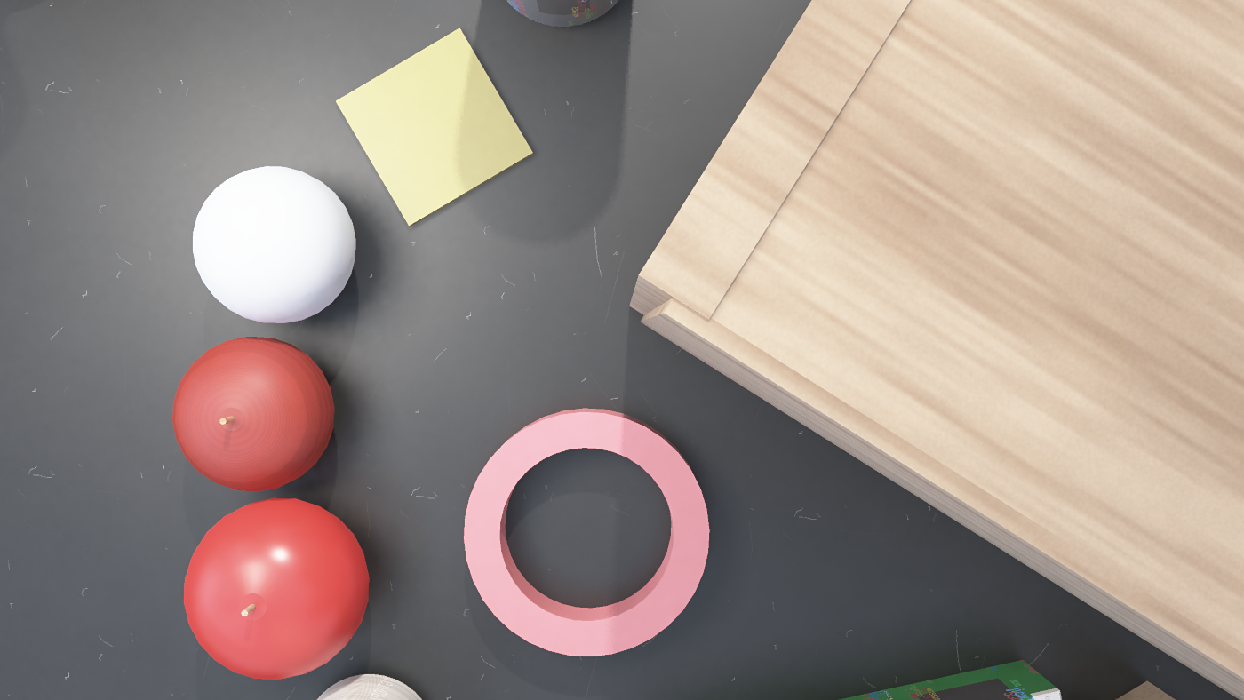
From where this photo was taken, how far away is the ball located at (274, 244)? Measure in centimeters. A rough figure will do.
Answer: 47
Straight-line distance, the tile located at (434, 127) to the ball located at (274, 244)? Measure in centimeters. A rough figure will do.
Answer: 10
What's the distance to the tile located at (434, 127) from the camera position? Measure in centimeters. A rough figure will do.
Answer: 53
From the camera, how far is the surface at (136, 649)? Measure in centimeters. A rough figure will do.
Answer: 54
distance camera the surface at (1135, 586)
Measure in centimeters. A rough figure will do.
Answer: 22
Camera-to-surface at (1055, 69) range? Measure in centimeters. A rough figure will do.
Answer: 22
